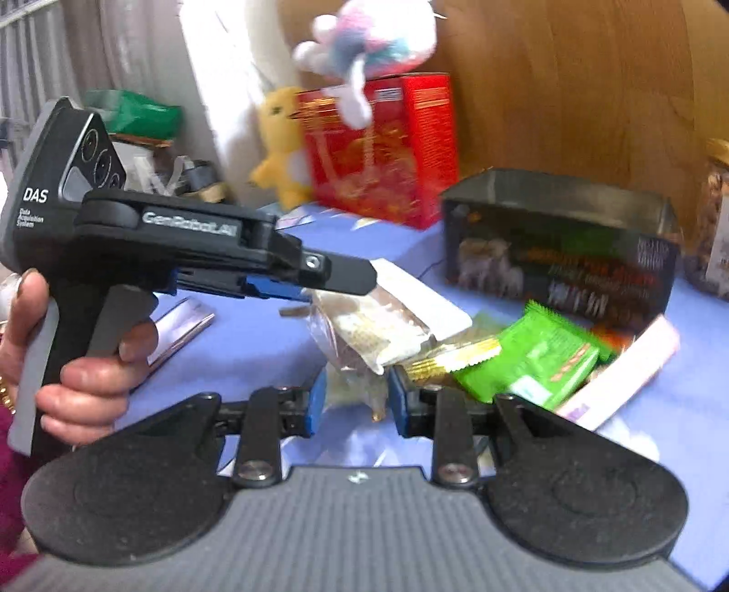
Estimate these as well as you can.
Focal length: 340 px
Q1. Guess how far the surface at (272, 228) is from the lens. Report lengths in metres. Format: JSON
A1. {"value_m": 0.119}

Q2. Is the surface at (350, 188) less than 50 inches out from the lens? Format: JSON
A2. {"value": true}

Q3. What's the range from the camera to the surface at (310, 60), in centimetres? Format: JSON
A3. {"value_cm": 38.9}

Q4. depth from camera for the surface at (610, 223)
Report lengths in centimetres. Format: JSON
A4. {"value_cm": 17.1}

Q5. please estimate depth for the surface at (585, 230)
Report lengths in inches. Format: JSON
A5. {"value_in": 7.3}

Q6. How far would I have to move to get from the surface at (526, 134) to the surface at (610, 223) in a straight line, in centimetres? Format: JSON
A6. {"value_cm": 26.7}

